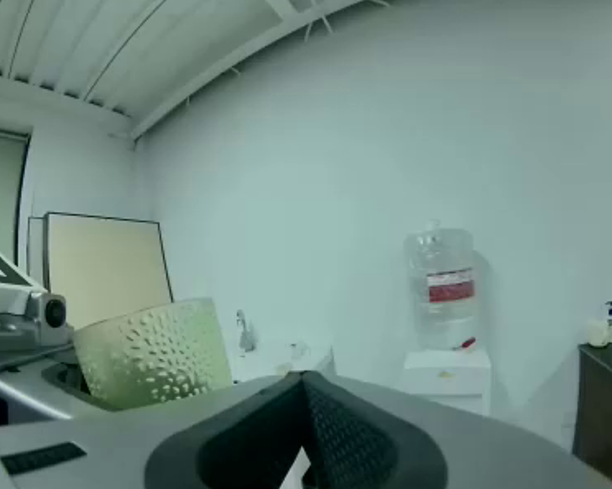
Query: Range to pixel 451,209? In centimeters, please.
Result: 98
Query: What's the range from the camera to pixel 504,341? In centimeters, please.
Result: 84
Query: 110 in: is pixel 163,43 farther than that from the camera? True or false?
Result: false
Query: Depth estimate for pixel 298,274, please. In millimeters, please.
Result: 1308
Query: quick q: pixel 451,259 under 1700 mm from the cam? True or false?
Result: true
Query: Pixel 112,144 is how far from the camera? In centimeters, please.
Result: 194
